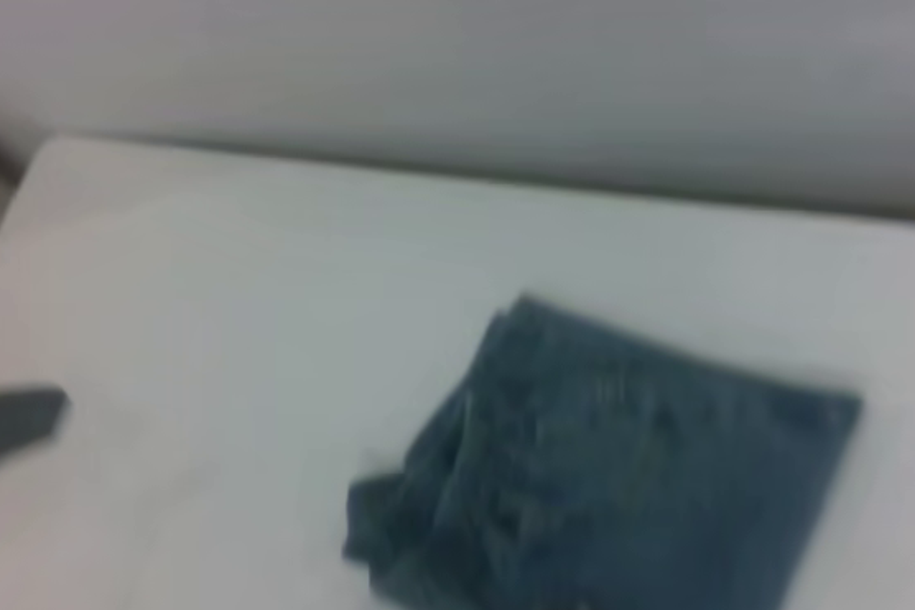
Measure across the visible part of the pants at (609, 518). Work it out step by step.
Real size ~ 26.3 cm
Opposite edges: (417, 437), (785, 593)
Size in pixels = sqrt((785 - 417)**2 + (593 - 437)**2) = 400 px
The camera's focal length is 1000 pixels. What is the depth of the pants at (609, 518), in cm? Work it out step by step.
Distance = focal length * real size / size in pixels = 1000 * 26.3 / 400 = 65.8 cm
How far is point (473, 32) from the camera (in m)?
0.63
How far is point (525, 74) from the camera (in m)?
0.65
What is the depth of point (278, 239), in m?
0.83
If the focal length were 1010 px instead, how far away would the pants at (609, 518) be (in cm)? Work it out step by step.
Distance = focal length * real size / size in pixels = 1010 * 26.3 / 400 = 66.4 cm
